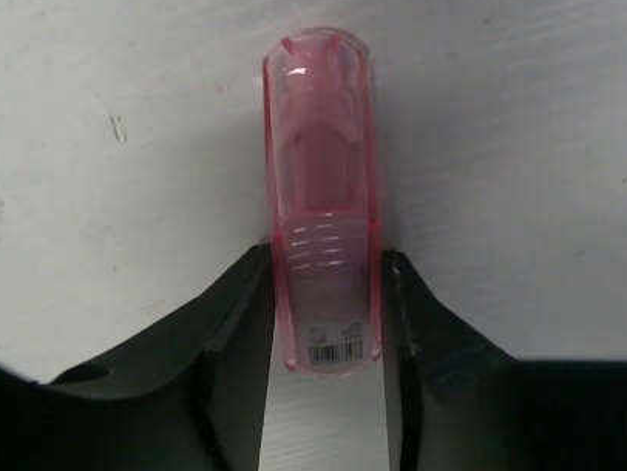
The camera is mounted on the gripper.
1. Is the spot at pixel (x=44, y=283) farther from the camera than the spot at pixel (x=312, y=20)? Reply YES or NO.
YES
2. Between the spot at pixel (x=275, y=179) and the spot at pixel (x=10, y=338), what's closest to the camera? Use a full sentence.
Of the two, the spot at pixel (x=275, y=179) and the spot at pixel (x=10, y=338), the one nearest the camera is the spot at pixel (x=275, y=179).
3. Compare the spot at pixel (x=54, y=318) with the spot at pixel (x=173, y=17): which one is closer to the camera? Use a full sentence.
From the camera's viewpoint, the closer of the spot at pixel (x=54, y=318) and the spot at pixel (x=173, y=17) is the spot at pixel (x=173, y=17).
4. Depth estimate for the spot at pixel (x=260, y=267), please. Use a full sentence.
From the viewpoint of this photo, the spot at pixel (x=260, y=267) is 136 millimetres away.
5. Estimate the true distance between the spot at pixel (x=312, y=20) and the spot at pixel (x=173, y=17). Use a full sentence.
The spot at pixel (x=312, y=20) and the spot at pixel (x=173, y=17) sit about 28 millimetres from each other.
